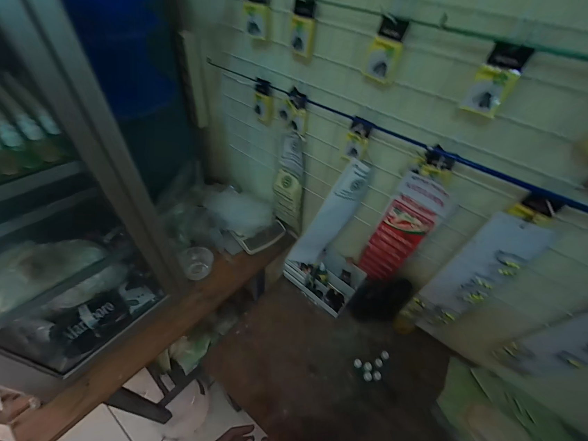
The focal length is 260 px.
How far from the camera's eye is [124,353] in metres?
0.599

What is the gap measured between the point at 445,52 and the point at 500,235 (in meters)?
0.338

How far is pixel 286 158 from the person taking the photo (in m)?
0.748

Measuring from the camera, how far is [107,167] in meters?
0.400

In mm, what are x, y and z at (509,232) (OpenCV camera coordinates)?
(391, 22, 468)

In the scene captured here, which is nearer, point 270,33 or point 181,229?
point 270,33

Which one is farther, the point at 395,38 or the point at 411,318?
the point at 411,318

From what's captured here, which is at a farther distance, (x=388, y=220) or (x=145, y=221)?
(x=388, y=220)

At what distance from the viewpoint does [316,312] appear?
2.666 ft

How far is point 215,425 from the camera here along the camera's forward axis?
119.1cm

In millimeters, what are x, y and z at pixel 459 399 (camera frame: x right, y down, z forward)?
(435, 470, 679)

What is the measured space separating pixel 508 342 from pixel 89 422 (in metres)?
1.572

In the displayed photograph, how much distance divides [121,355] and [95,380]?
0.063 m

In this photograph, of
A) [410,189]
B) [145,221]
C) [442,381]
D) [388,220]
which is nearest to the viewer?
[145,221]

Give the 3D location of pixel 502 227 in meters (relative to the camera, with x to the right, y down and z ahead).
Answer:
(0.385, 0.014, 0.476)

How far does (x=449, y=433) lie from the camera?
0.640 m

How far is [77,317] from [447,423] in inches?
36.36

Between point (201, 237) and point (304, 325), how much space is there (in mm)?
440

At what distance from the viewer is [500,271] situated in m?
0.514

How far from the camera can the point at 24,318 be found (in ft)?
1.741

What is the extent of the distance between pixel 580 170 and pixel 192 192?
87.6 cm

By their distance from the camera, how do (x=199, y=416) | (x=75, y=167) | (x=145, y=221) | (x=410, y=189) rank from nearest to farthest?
(x=75, y=167) → (x=145, y=221) → (x=410, y=189) → (x=199, y=416)

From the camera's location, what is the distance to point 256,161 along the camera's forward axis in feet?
2.768
